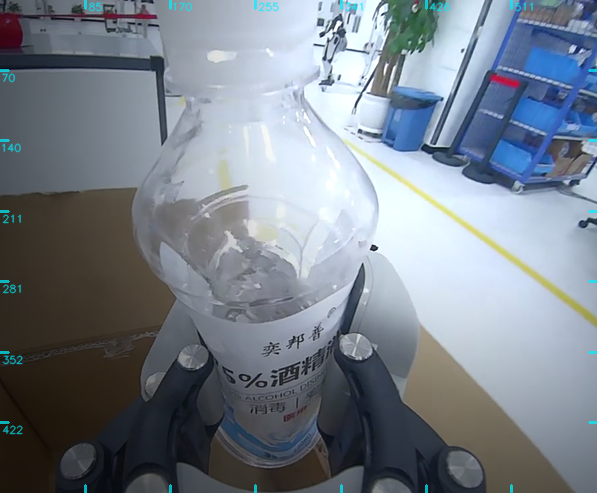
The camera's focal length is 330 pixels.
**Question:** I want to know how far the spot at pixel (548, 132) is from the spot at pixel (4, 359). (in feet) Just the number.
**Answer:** 12.1

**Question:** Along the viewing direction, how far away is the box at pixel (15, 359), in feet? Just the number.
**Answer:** 0.8

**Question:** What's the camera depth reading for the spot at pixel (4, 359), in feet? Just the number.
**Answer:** 0.8

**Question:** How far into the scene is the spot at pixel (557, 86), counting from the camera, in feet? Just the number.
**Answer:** 9.5

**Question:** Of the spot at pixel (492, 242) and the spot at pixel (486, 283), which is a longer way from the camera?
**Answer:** spot at pixel (492, 242)

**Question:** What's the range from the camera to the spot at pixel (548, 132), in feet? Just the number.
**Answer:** 9.6

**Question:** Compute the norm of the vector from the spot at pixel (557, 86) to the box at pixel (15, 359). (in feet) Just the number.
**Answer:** 12.6

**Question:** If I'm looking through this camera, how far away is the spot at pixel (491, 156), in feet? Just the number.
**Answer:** 10.6

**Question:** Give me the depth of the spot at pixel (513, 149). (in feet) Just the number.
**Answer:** 10.2

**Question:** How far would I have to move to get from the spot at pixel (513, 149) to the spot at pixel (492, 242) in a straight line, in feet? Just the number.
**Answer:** 4.6

